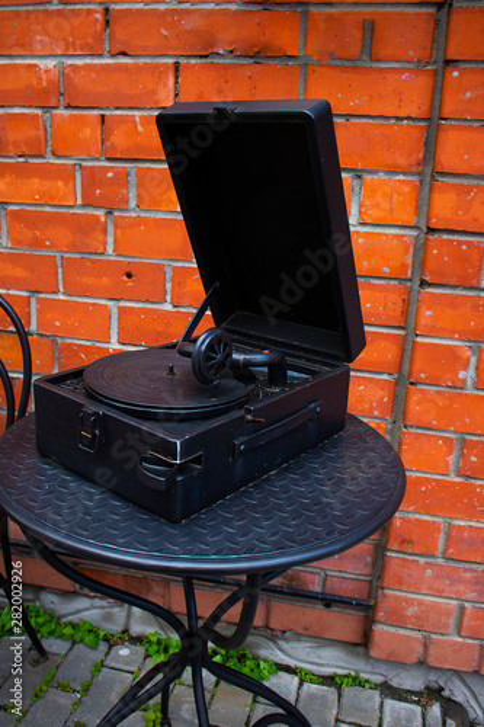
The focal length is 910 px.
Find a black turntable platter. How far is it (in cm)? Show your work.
Pixel: (163, 386)
Edges: (83, 377), (250, 394)
Size in the image = √((250 − 83)² + (394 − 377)²) = 168 px
Real size ≈ 20.0 cm
Distance from the camera = focal length × real size / size in the image = 910 × 20.0 / 168 = 108.3 cm
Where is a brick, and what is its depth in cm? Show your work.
Pixel: (204, 32)
Edges: (111, 31), (298, 34)
Size in the image = √((298 − 111)² + (34 − 31)²) = 187 px
Real size ≈ 28.3 cm
Distance from the camera = focal length × real size / size in the image = 910 × 28.3 / 187 = 137.7 cm
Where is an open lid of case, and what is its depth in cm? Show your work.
Pixel: (268, 220)
Edges: (221, 103), (323, 356)
Size in the image = √((323 − 221)² + (356 − 103)²) = 273 px
Real size ≈ 35.2 cm
Distance from the camera = focal length × real size / size in the image = 910 × 35.2 / 273 = 117.3 cm
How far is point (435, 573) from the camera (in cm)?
148.1
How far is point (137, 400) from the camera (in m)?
1.03
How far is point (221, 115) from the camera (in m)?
1.08
